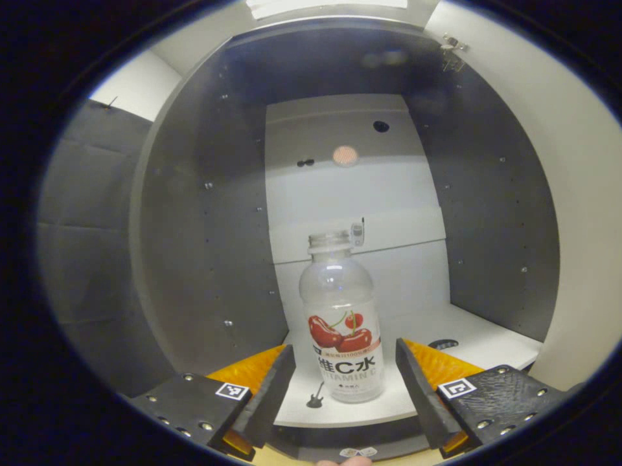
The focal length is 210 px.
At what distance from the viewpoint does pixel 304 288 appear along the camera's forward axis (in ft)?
0.554

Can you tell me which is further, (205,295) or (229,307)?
(229,307)

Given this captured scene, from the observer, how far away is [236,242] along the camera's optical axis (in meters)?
0.272

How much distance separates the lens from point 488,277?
23.9 centimetres

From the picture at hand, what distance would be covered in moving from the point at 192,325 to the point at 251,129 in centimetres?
39.3

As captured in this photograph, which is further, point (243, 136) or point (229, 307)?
point (243, 136)

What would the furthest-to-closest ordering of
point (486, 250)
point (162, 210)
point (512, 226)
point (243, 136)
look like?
point (243, 136)
point (486, 250)
point (512, 226)
point (162, 210)

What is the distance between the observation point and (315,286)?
0.531ft

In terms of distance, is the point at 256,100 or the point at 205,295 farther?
the point at 256,100

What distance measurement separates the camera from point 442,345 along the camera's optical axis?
22.5cm

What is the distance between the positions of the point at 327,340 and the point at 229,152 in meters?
0.297

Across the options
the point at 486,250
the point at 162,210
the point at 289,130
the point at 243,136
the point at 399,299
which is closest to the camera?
the point at 162,210

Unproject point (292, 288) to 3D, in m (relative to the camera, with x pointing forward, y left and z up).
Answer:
(0.401, 0.039, -0.127)

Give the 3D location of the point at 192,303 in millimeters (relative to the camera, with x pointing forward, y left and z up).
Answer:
(154, 109, -69)

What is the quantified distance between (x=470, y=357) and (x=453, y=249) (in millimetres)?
256

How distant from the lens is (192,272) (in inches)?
6.63

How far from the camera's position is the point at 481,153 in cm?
21.0

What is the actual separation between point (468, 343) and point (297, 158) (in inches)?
20.44

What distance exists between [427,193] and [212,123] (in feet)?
1.416

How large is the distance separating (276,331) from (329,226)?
0.826 feet

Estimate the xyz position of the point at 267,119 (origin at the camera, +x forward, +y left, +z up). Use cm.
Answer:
(46.2, 12.5, 33.7)

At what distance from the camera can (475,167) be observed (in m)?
0.237

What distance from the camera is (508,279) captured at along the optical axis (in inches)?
7.35
